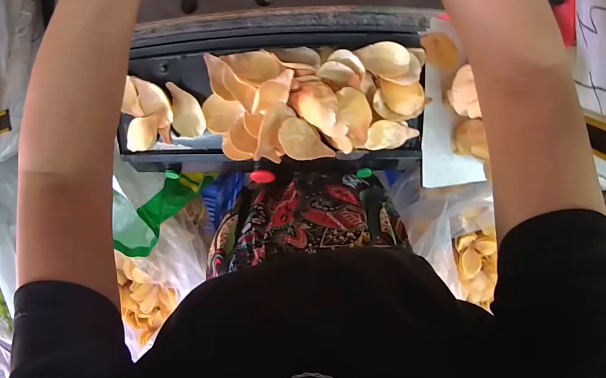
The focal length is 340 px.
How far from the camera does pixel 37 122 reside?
0.553 feet

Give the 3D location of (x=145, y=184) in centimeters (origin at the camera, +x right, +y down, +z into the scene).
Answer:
(-32.1, -0.2, 64.7)

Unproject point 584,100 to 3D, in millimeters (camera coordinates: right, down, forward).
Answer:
(452, -126, 397)

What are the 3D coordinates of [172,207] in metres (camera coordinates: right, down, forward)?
(-0.309, 0.050, 0.771)

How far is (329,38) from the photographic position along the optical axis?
1.397 ft

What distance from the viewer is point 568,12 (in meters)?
0.376

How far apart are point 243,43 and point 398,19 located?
209mm

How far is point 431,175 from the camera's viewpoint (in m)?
0.577

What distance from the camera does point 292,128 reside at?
0.474 m

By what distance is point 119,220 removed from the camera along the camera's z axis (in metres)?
0.680

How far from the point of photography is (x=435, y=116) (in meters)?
0.516

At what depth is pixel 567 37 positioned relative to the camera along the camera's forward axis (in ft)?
1.286

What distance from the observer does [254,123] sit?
478 mm
